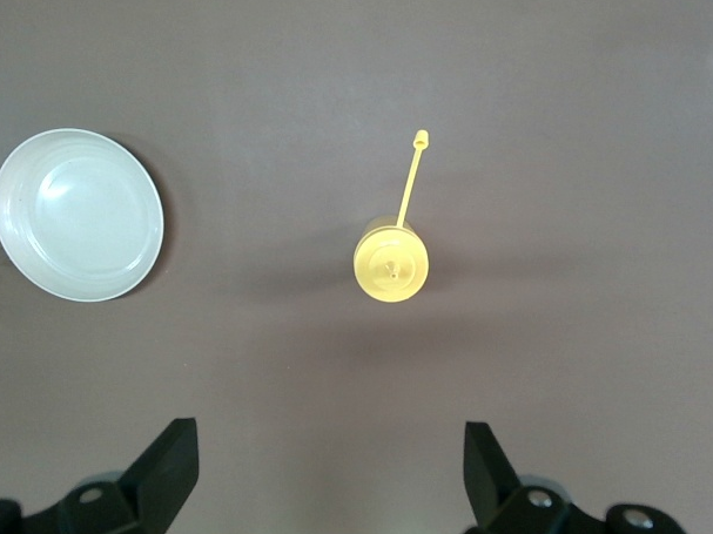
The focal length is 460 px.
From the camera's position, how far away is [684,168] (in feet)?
1.65

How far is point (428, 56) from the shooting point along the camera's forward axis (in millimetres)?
496

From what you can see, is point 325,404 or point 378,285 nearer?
point 378,285

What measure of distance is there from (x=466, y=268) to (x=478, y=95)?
19.5cm

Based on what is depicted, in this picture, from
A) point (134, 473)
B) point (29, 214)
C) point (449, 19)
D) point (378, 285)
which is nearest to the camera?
point (134, 473)

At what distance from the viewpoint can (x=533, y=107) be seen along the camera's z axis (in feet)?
1.64

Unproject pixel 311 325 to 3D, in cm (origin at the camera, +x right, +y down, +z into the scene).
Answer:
(-5.4, 7.2, 55.8)

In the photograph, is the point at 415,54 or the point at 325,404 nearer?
the point at 415,54

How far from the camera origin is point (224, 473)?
0.60 m

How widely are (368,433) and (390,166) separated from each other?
336 millimetres

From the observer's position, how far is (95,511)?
0.10 meters

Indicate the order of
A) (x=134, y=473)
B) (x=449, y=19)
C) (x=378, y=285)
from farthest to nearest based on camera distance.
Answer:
(x=449, y=19) > (x=378, y=285) > (x=134, y=473)

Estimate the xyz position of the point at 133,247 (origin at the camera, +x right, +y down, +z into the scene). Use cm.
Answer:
(-26.6, -2.4, 54.4)

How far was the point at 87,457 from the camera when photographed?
1.992 feet

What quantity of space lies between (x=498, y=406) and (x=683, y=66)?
0.44m

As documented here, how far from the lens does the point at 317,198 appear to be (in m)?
0.53

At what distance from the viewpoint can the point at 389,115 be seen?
50.9 centimetres

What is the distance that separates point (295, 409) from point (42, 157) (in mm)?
420

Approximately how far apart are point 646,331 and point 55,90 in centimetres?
75.0

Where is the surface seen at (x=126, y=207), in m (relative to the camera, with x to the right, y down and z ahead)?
(-0.270, -0.070, 0.535)

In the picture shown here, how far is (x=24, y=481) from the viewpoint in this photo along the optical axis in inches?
24.35

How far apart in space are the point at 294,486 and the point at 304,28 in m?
0.56

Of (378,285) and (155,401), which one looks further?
(155,401)
